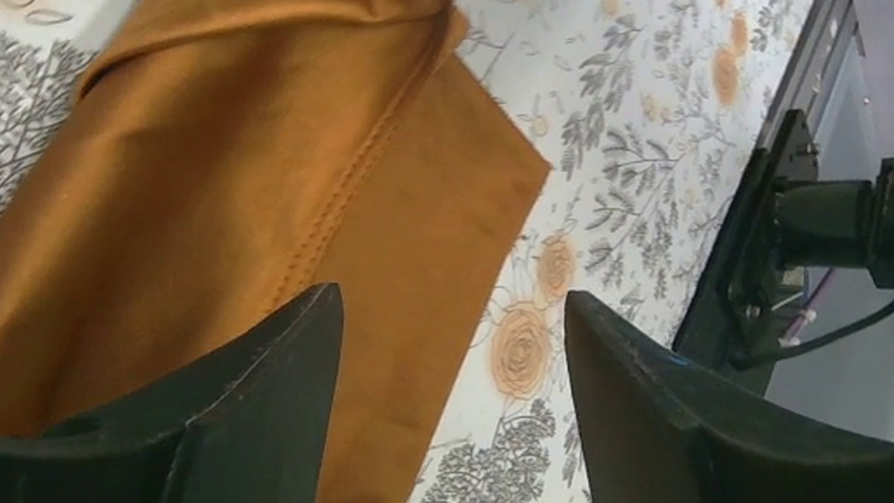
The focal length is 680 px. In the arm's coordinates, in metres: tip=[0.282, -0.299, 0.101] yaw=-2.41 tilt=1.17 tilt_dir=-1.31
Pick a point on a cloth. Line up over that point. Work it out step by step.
Cloth: at (280, 132)
Going straight down, the gripper lands at: (263, 297)
Gap right in the image ~ -0.007 m (measured parallel to the ground, though from here the point appears right of the landing spot)
Gap up in the image ~ 0.046 m
Image right, in the arm's axes = (cos(yaw), sin(yaw)) = (cos(-2.41), sin(-2.41)) = (-0.744, -0.668)
Image up, in the arm's axes = (-sin(yaw), cos(yaw)) = (0.668, -0.744)
Move = gap right * image right + gap up * image up = -0.007 * (-0.744, -0.668) + 0.046 * (0.668, -0.744) = (0.036, -0.030) m
New position = tip + move = (0.282, -0.299) + (0.036, -0.030) = (0.318, -0.329) m
Length of the move = sqrt(0.036**2 + (-0.030)**2) = 0.047 m
Lined up already (within 0.02 m)? 0.047 >= 0.02, so no
